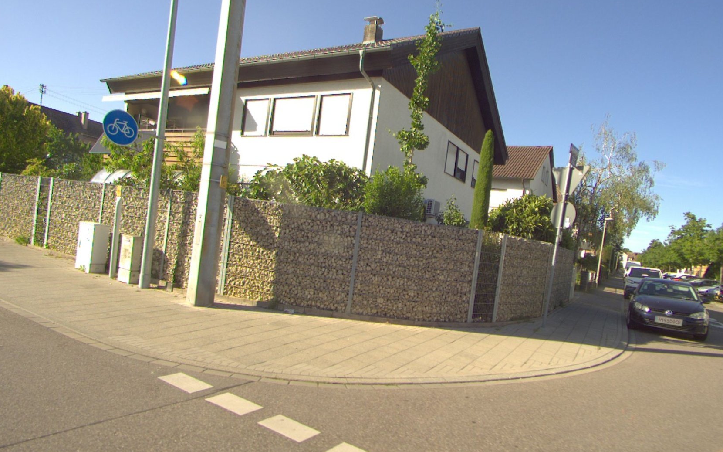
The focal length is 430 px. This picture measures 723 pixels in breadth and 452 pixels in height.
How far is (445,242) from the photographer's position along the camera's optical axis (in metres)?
8.05

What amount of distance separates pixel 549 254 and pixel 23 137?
30176mm

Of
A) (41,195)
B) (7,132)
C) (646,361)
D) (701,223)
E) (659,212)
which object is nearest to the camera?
(646,361)

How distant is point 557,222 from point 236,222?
6.78 metres

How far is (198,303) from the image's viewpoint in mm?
7388

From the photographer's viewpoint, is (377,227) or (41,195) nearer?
(377,227)

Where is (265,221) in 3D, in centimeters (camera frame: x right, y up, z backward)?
(-177, 7, -810)

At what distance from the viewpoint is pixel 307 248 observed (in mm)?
7864

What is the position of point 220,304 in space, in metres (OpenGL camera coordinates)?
(-2.58, -1.40, -7.96)

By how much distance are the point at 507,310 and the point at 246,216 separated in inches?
225

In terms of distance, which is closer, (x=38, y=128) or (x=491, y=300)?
(x=491, y=300)

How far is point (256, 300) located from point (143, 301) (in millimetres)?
1861

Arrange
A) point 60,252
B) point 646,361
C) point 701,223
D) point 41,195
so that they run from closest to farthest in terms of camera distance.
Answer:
point 646,361 → point 60,252 → point 41,195 → point 701,223

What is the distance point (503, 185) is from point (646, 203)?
10027 mm

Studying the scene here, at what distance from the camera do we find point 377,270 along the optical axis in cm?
780

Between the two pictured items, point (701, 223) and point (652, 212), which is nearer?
point (652, 212)

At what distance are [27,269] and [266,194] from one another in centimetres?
519

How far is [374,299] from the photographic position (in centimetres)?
782

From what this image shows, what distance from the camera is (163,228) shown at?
908cm

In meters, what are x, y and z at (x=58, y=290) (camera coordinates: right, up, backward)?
(-5.35, -1.10, -7.82)

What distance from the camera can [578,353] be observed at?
7.48m

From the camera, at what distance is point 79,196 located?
10915 mm

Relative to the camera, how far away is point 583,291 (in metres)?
21.9
